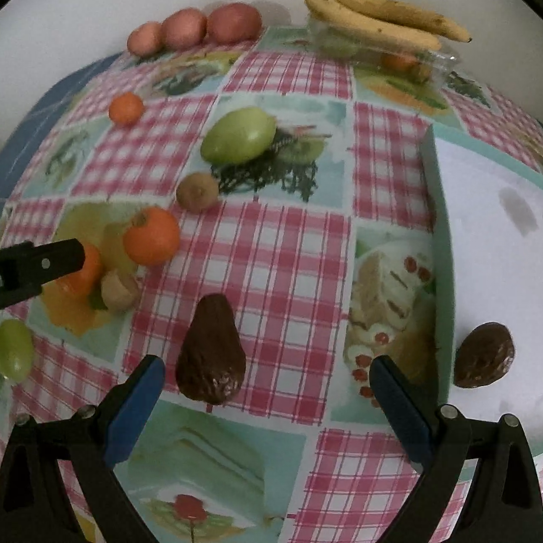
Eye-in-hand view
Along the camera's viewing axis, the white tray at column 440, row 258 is 125 millimetres out.
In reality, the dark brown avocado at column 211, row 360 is 31 millimetres wide.
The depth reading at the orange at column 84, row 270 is 132 millimetres.
